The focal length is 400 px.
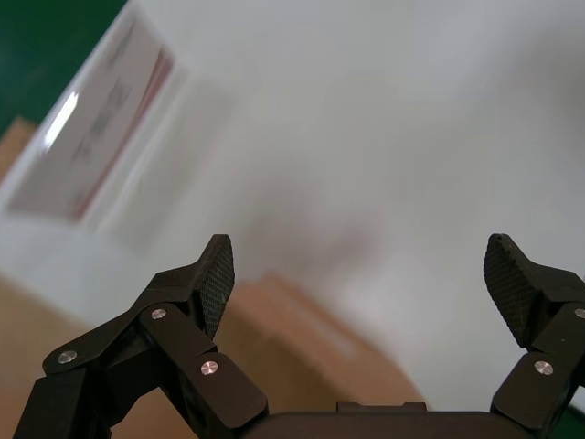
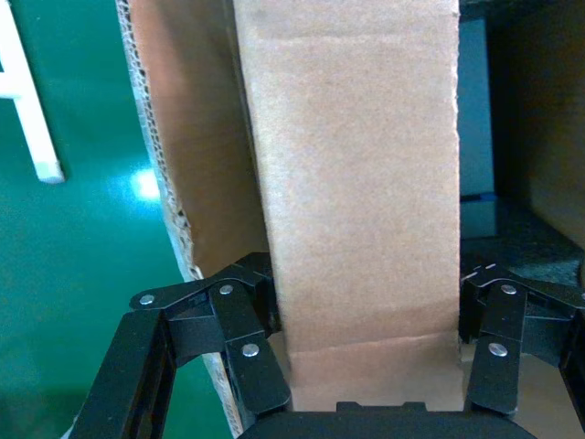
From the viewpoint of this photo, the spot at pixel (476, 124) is 404 mm away.
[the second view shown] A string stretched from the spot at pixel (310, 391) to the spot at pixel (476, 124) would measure 371 mm.
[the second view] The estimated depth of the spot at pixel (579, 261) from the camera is 333 mm.
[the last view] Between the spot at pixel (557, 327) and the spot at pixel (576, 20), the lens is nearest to the spot at pixel (557, 327).
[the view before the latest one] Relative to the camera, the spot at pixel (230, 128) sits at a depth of 370 mm.
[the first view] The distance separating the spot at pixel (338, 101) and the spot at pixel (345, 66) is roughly 35 mm.
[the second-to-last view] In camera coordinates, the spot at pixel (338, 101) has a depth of 377 mm.
